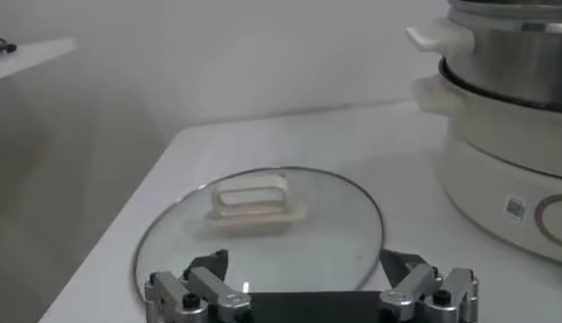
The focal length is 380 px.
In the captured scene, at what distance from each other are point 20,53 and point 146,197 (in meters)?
0.27

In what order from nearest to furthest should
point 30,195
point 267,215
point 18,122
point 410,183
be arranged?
point 267,215 < point 410,183 < point 18,122 < point 30,195

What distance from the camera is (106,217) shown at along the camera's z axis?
2.998 ft

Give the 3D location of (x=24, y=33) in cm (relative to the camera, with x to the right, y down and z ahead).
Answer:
(-48.5, -24.1, 71.7)

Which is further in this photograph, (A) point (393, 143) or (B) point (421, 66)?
(B) point (421, 66)

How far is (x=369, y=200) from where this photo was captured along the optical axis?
1.505ft

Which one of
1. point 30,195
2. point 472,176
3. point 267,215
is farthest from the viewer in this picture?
point 30,195

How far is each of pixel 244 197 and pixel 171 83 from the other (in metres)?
0.41

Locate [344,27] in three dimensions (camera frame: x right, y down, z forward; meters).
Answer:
(0.112, -0.237, 0.668)

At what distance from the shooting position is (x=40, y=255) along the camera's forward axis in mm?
992

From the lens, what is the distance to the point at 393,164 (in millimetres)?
527

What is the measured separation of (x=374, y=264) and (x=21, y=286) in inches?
43.34

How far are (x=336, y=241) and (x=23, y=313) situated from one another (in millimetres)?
1145

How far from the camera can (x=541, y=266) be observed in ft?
1.09

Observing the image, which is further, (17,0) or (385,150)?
(17,0)

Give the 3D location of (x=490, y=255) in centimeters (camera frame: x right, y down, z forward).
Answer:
(20.0, 9.0, 35.4)

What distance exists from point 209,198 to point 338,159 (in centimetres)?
19.7

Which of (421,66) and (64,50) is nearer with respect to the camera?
(64,50)

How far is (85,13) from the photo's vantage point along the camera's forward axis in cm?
69.1

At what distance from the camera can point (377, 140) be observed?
59.8 centimetres

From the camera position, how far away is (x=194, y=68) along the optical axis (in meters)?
0.72

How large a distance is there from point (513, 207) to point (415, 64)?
420mm

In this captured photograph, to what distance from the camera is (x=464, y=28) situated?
32.5cm
